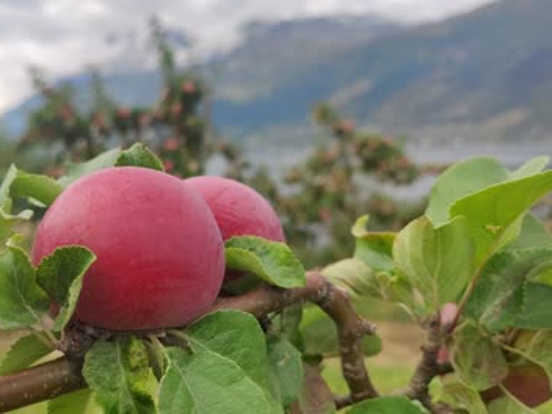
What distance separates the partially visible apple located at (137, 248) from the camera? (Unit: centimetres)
Looks like 43.7 centimetres.
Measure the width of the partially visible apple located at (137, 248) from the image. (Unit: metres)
Just about 0.072 metres.
